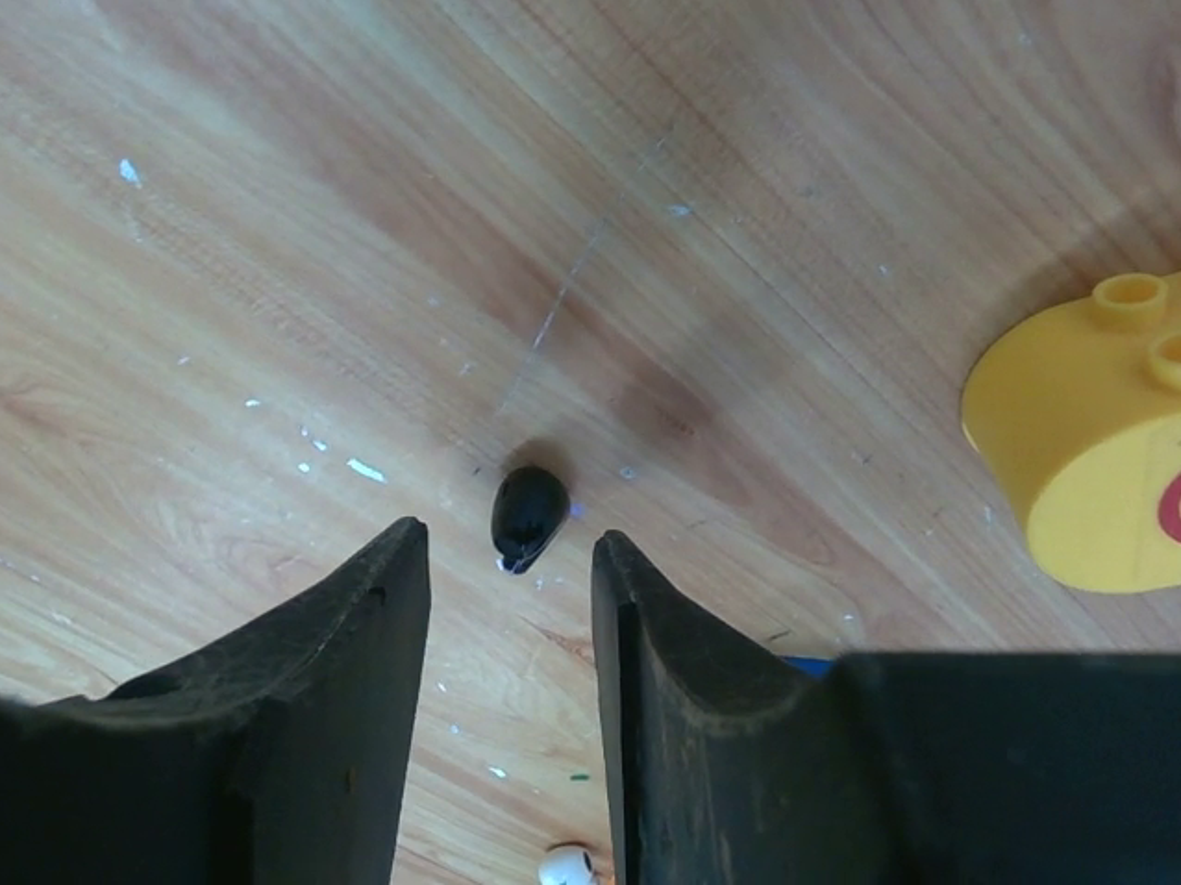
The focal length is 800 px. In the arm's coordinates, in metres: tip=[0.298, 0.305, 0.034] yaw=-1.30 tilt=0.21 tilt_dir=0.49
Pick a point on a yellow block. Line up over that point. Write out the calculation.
Yellow block: at (1170, 441)
Spot straight below the gripper: (512, 500)
Gap right in the picture ≈ 0.095 m
Gap up in the picture ≈ 0.037 m
Picture right, in the arm's axes = (cos(yaw), sin(yaw)) = (cos(-1.30), sin(-1.30)) = (0.267, -0.964)
Picture up, in the arm's axes = (-sin(yaw), cos(yaw)) = (0.964, 0.267)
Move = gap right × picture right + gap up × picture up = 0.095 × (0.267, -0.964) + 0.037 × (0.964, 0.267) = (0.061, -0.082) m
New position = tip + move = (0.298, 0.305) + (0.061, -0.082) = (0.359, 0.223) m
Distance to move = √(0.061² + (-0.082)²) = 0.102 m
Lined up before the move (within 0.02 m)? 0.102 ≥ 0.02, so no
